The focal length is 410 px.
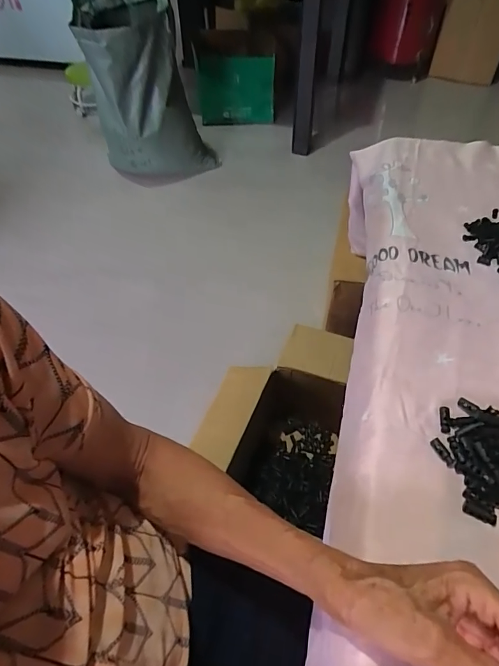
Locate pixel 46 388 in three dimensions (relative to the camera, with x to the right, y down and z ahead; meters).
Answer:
(-0.145, 0.040, 0.298)

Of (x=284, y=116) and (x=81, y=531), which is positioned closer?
(x=81, y=531)

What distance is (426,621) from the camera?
0.240m

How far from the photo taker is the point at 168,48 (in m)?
1.169

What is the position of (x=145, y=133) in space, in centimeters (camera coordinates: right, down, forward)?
(-34.5, -66.3, 134.4)

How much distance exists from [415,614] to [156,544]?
24.1 centimetres

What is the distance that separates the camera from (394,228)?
1.906ft

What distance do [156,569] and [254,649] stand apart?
13.0 cm

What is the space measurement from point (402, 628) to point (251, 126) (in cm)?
197.1

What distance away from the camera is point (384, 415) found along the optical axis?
1.315ft

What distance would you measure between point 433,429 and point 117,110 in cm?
129.9

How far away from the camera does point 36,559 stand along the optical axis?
0.930 feet

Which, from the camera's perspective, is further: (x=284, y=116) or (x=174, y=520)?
(x=284, y=116)

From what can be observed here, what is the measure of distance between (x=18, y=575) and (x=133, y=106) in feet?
4.368

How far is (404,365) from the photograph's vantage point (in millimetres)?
426

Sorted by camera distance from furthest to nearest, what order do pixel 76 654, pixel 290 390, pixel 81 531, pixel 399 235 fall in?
pixel 290 390
pixel 399 235
pixel 81 531
pixel 76 654

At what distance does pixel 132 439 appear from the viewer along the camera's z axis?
391mm

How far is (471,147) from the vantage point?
76.4 cm

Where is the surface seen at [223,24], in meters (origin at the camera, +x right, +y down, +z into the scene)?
(-0.106, -1.278, 1.658)

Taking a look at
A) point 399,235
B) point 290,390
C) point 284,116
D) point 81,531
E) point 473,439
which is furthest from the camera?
point 284,116

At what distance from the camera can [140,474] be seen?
15.56 inches

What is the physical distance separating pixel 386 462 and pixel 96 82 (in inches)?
54.29
